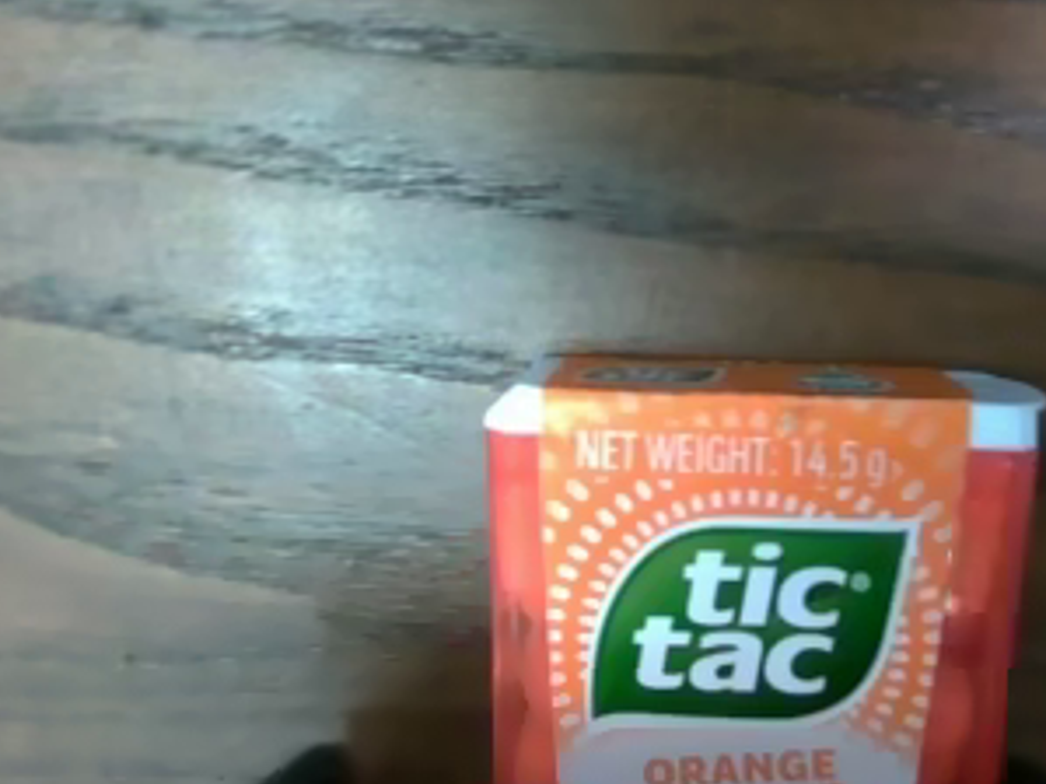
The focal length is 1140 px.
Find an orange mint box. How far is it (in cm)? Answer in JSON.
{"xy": [760, 512], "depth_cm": 7.9}
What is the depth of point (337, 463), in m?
0.09
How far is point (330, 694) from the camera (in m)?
0.10
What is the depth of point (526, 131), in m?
0.09
